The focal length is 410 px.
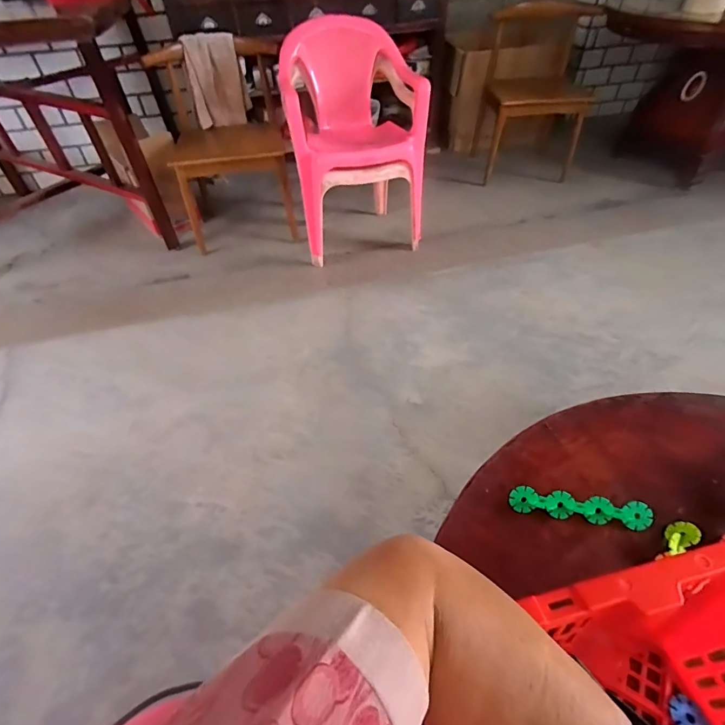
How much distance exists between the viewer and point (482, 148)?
2.186m

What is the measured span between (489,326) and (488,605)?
1.267m

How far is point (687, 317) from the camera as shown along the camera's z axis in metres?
1.382

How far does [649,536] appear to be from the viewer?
464 millimetres

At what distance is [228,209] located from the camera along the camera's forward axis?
6.796 feet

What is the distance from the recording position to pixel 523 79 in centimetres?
193.4

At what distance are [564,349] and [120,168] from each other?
72.68 inches

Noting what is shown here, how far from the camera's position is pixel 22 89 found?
5.094 feet

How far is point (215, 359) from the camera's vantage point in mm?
1344

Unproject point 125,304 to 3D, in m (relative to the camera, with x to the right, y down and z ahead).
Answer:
(-0.984, -0.241, 1.666)

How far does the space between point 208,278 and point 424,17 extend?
1.560 metres

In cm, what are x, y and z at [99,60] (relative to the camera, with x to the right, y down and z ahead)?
(-87.9, -100.8, 132.1)

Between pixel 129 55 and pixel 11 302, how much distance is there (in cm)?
123.2

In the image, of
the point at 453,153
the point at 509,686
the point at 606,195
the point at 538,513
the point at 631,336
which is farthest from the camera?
the point at 453,153

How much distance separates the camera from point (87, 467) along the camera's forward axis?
3.628 ft

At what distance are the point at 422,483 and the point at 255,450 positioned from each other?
18.48 inches

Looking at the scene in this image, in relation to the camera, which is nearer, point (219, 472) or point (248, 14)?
point (219, 472)

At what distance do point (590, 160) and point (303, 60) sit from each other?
1567mm

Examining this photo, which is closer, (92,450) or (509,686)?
(509,686)

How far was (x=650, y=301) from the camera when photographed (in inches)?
57.59

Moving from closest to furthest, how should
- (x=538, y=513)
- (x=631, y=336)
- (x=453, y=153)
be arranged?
(x=538, y=513)
(x=631, y=336)
(x=453, y=153)

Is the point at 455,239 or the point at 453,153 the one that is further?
the point at 453,153

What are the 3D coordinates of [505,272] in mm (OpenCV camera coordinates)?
(569, -362, 1604)
